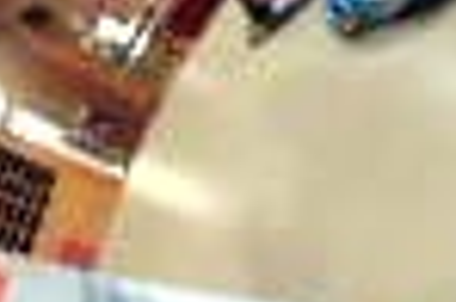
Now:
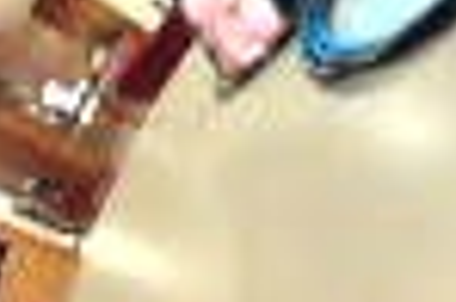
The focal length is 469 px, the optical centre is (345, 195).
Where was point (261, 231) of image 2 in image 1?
[288, 175]
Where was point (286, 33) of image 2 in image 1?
out of view
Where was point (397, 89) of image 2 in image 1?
[422, 41]
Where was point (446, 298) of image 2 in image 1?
[448, 254]
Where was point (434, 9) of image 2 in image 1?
out of view
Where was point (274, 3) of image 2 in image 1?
out of view
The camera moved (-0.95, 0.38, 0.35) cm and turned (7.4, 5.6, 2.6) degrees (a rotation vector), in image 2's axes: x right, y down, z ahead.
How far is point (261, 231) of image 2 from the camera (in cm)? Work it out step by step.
Match in image 1: (288, 175)
Lens distortion: small
With the camera's turn undone = (288, 175) rotated by (-7.4, -5.6, -2.6) degrees = (241, 240)
Parallax in x = 241 − 261 = -20 px
Pixels from centre = 241 − 345 = -104 px
Depth = (focal length × move right − pixels from centre × move ahead) / parallax = (469 × (-0.95) − (-104) × 0.35) / (-20) = (-445.55 − (-36.4)) / (-20) = -409.15 / (-20) = 20.5 cm
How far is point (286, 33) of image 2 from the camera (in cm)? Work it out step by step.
Match in image 1: out of view, so can't triangulate
Estimated depth ≈ 29.7 cm
